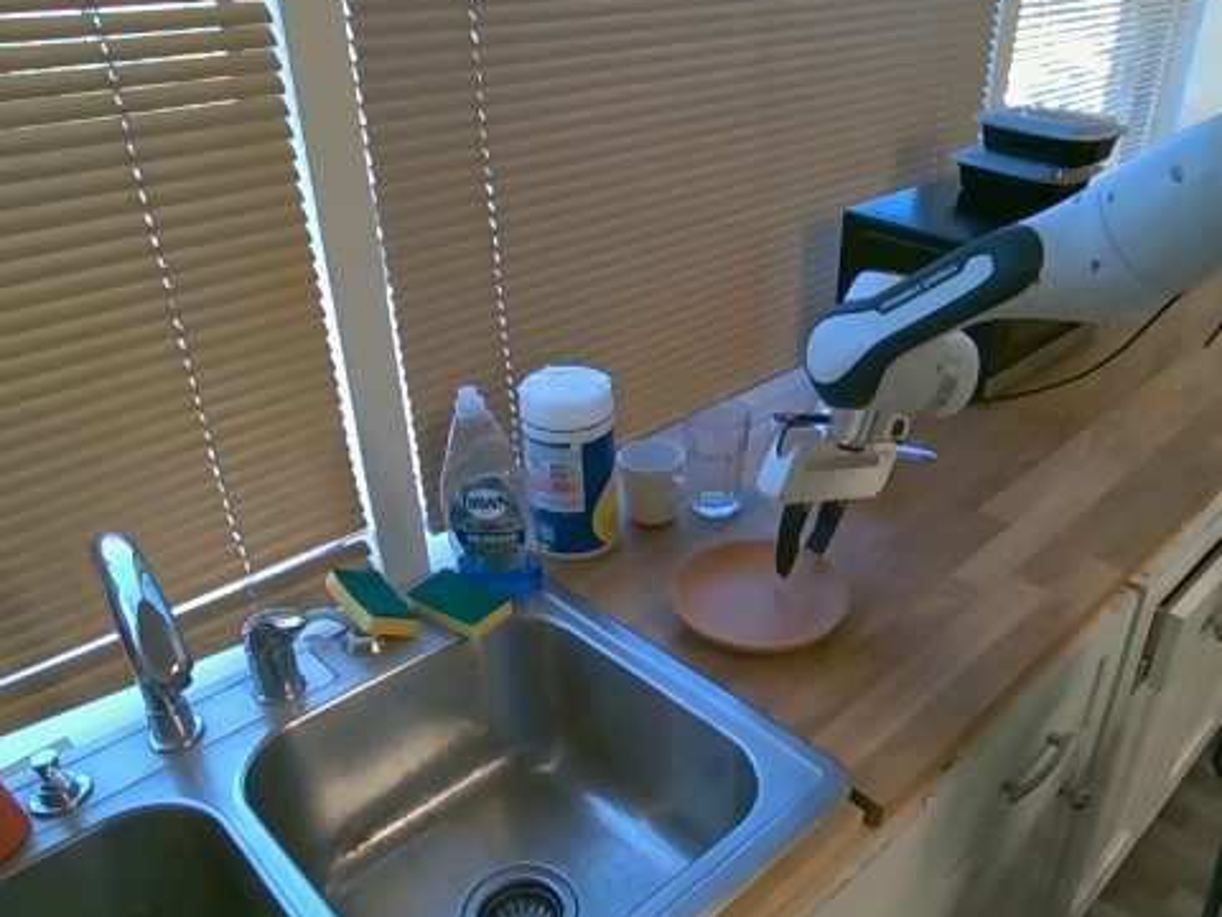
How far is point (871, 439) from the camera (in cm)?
108.2
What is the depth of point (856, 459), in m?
1.13
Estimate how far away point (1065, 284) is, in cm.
80.6
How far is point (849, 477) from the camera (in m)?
1.13
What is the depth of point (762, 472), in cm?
106.9
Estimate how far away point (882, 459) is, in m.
1.16
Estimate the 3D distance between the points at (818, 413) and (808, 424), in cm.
2.7
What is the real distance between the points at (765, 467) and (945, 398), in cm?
19.6
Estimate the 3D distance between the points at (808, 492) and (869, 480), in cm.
11.0
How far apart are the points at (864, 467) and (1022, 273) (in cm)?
37.0
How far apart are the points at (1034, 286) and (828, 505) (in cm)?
40.5
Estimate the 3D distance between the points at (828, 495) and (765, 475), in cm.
9.4
